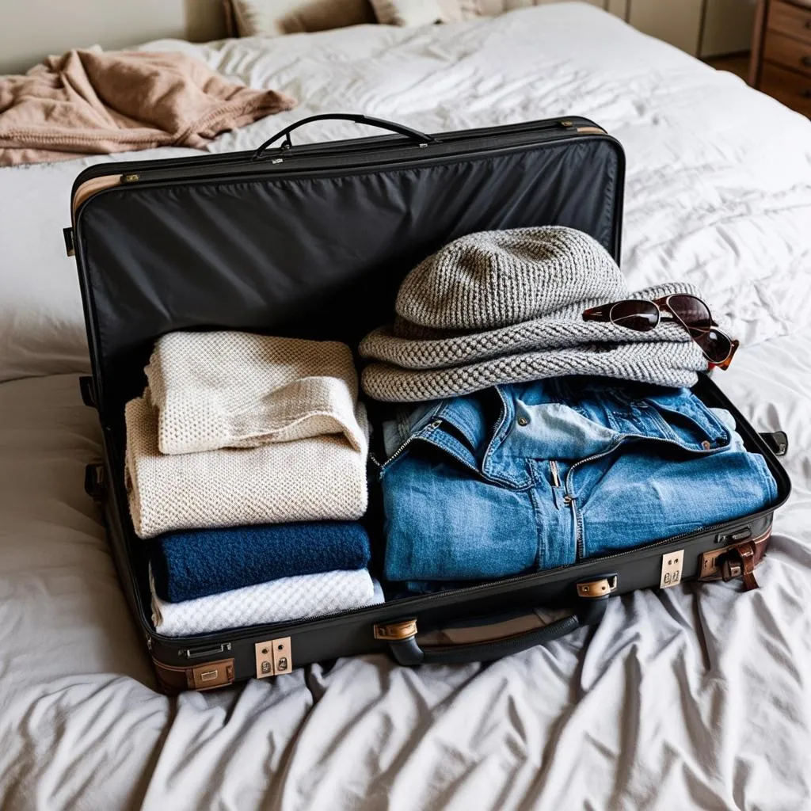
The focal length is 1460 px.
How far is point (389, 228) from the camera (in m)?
1.351
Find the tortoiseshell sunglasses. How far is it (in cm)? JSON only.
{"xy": [675, 312], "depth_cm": 131.3}
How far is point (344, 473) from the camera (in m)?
1.184
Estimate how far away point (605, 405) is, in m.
1.279
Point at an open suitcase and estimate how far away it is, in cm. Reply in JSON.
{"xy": [342, 291], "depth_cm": 136.6}
